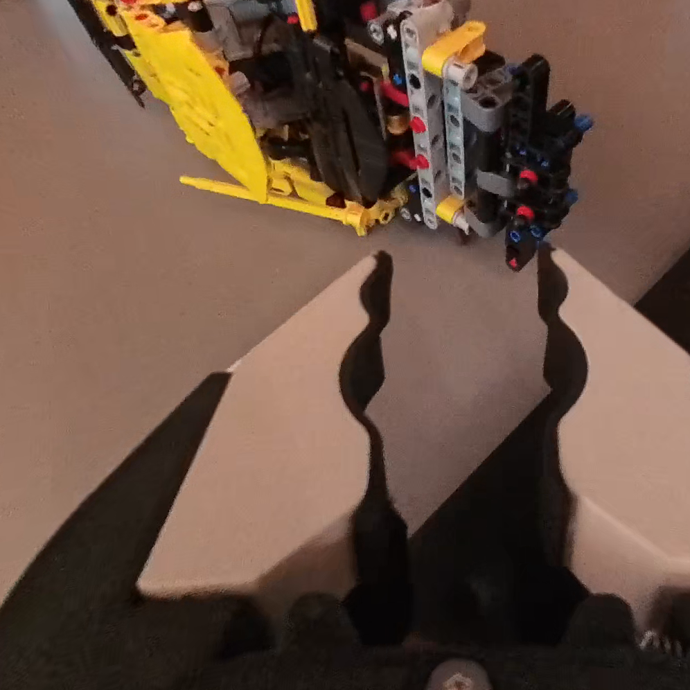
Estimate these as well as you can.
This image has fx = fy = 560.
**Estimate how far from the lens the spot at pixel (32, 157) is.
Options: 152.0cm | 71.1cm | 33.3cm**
33.3cm

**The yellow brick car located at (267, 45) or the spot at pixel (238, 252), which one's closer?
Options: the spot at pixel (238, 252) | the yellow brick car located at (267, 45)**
the yellow brick car located at (267, 45)

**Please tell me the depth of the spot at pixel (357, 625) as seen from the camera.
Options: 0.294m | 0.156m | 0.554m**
0.156m

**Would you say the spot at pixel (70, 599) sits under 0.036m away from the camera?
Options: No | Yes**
No

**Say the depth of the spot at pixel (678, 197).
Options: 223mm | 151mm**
223mm

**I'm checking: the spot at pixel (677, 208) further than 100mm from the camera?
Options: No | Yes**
Yes

